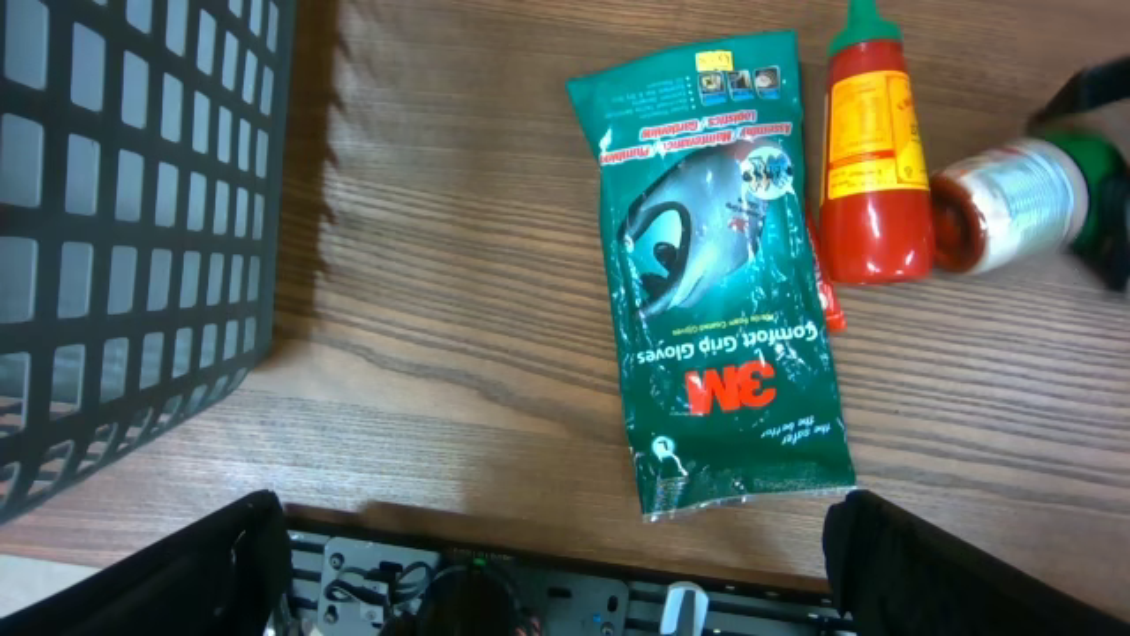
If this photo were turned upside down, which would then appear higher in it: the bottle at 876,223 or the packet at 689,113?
the bottle
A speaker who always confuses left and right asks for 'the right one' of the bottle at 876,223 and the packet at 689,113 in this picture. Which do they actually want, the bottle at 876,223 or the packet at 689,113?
the packet
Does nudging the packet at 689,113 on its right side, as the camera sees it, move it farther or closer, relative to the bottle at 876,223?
farther
